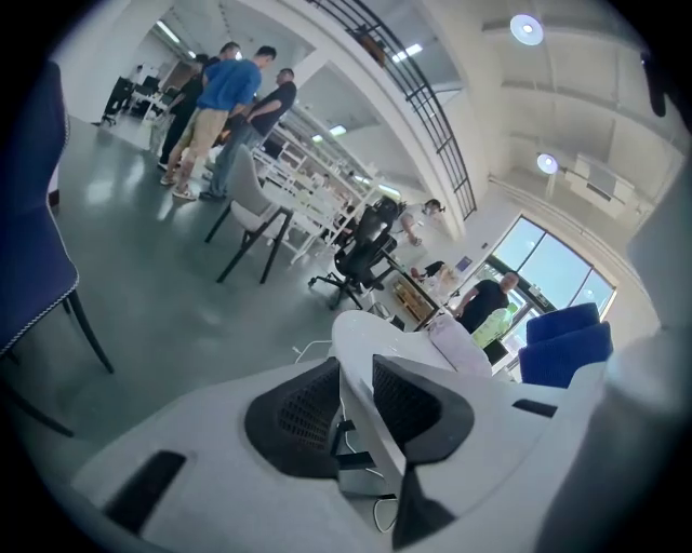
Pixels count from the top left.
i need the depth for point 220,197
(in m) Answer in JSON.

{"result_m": 1.67}

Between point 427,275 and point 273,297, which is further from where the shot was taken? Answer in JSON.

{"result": "point 427,275"}

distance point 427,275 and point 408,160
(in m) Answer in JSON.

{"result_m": 3.10}

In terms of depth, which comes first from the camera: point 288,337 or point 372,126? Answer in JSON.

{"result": "point 288,337"}

